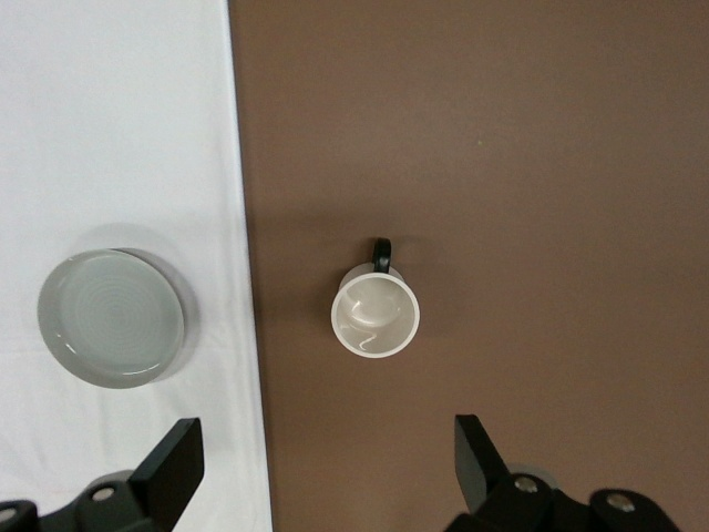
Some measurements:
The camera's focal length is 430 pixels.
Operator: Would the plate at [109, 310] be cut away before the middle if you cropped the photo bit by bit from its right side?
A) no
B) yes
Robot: A
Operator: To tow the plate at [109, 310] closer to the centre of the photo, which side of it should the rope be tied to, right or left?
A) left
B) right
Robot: B
